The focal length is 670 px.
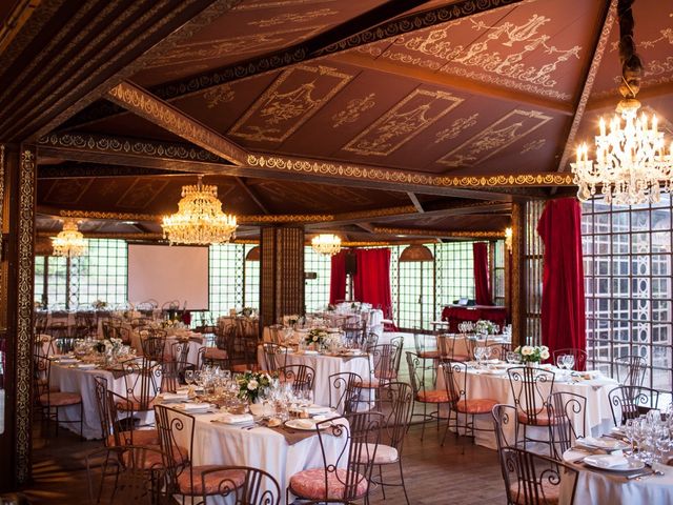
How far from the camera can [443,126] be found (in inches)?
311

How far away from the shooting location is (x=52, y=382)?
28.1 ft

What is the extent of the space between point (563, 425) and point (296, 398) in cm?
220

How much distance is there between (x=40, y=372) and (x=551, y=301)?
744cm

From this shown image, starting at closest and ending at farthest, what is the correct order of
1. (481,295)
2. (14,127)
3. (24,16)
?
1. (24,16)
2. (14,127)
3. (481,295)

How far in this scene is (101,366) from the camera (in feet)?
26.9

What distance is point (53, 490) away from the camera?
19.6ft

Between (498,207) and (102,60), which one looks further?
(498,207)

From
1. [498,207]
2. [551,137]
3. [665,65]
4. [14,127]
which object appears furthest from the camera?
[498,207]

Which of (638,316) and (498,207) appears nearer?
(638,316)

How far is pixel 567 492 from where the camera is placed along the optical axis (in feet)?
13.5

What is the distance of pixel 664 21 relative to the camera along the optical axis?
19.0 feet

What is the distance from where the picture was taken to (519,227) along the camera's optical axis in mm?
10773

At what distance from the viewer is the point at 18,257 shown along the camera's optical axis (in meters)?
6.13

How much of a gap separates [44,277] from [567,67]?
17253mm

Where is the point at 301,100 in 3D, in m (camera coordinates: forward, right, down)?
(6.85, -0.36, -1.55)

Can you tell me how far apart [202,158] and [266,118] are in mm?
1027

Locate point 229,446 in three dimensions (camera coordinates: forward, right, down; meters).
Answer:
(5.03, -0.80, 1.45)

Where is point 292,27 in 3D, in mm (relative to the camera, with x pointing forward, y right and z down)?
(4523, -293, -1509)

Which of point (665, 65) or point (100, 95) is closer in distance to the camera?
point (100, 95)

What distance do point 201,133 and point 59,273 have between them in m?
15.2

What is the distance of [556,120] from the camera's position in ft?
26.6

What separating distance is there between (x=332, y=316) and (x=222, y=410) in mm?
12132
